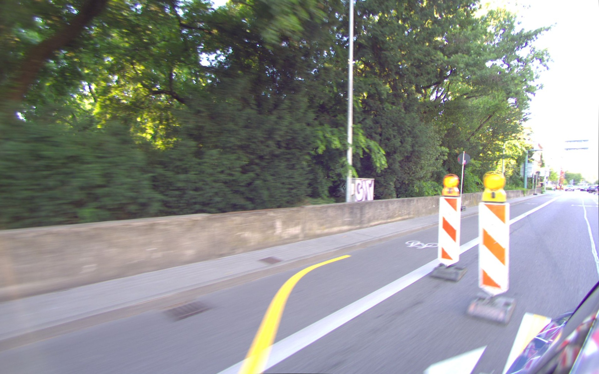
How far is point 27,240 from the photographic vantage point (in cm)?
367

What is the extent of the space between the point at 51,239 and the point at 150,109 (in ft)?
50.1

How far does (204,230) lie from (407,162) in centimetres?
1030

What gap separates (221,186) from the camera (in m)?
7.58

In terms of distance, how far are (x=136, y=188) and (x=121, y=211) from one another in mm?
448

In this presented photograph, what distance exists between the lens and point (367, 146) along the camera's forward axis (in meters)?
11.5

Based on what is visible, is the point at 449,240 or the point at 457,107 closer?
the point at 449,240

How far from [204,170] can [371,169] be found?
765 centimetres

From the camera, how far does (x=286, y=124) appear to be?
8.36 meters

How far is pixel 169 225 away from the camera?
4.95m

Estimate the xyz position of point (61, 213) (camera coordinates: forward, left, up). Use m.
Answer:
(4.93, 3.72, -0.46)

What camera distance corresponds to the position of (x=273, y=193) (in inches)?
338

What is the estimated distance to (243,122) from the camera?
7.95m

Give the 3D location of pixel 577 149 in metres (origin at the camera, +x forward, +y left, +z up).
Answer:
(38.61, -35.14, 4.05)

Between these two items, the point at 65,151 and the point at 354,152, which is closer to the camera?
the point at 65,151

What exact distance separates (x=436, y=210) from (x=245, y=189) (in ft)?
32.7

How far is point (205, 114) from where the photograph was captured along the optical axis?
721 cm

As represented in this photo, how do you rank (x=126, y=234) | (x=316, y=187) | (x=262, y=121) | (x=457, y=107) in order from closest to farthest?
1. (x=126, y=234)
2. (x=262, y=121)
3. (x=316, y=187)
4. (x=457, y=107)

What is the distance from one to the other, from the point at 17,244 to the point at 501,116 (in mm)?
30560

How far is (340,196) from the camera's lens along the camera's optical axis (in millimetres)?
13111

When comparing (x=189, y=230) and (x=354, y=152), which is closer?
(x=189, y=230)

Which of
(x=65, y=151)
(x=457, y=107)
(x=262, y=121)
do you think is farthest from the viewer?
(x=457, y=107)

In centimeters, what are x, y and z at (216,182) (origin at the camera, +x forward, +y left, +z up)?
(744, 191, 3)
